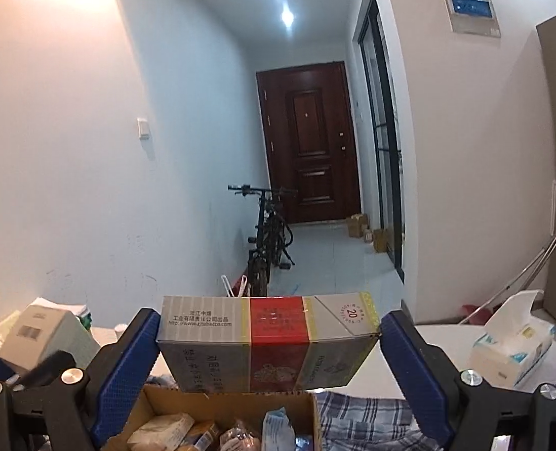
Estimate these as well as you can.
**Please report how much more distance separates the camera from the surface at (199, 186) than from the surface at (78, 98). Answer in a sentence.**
The offset in depth of the surface at (199, 186) relative to the surface at (78, 98) is 1.05 m.

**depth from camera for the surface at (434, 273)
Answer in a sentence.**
The distance from the camera to the surface at (434, 273) comes out to 1.52 m.

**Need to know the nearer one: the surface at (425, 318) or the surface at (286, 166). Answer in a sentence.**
In this photo, of the surface at (425, 318) and the surface at (286, 166), the one closer to the camera is the surface at (425, 318).

